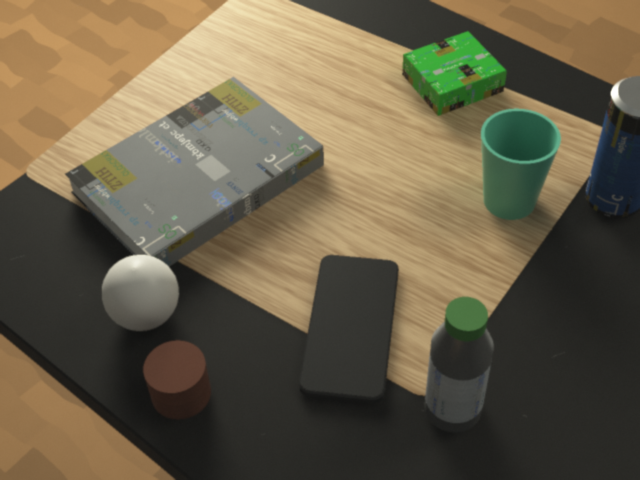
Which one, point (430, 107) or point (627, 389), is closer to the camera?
point (627, 389)

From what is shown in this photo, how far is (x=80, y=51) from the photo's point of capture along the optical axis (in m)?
2.393

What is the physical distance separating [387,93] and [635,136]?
29.2 cm

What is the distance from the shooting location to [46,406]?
1750 millimetres

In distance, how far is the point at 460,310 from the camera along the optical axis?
698 millimetres

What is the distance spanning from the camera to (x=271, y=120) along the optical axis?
3.216 ft

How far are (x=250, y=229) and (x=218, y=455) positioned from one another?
0.235 metres

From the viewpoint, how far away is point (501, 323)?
2.779 ft

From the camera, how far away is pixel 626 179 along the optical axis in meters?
0.876

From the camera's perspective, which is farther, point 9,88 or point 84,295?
point 9,88

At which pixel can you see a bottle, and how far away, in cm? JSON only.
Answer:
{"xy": [459, 366], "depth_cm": 71.0}

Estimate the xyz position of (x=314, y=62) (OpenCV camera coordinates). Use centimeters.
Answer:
(-0.6, -19.5, 107.8)

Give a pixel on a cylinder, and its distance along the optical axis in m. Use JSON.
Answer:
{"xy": [177, 379], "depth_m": 0.772}

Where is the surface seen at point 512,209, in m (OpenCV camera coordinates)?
(0.178, -0.028, 0.908)

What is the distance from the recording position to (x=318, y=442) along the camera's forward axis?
77.8 centimetres

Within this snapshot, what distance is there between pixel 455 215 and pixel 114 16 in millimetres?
1766

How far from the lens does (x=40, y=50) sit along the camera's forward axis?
7.874 feet

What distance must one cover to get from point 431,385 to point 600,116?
1.334 feet

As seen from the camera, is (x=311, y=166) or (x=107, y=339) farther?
(x=311, y=166)
